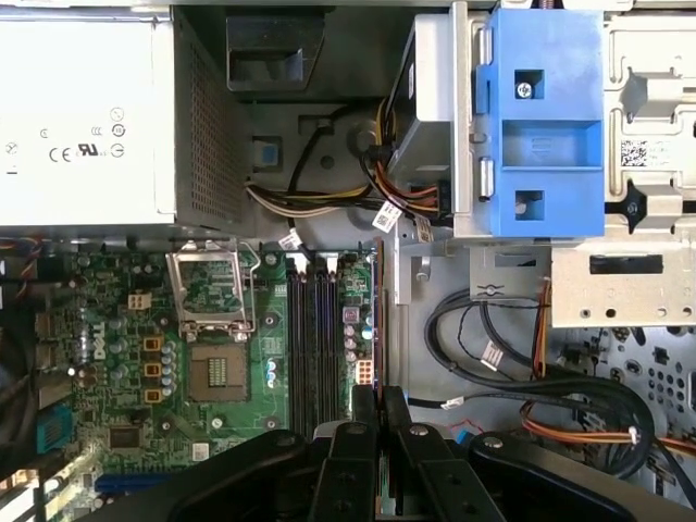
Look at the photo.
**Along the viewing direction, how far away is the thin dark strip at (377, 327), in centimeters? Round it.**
30 cm.

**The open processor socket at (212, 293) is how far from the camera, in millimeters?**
303 mm.

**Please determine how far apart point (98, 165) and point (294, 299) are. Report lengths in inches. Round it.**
6 in.

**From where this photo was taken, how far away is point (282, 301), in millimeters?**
305 mm.

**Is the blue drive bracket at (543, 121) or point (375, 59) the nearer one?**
The blue drive bracket at (543, 121).

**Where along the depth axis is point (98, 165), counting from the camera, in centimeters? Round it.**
16 cm.

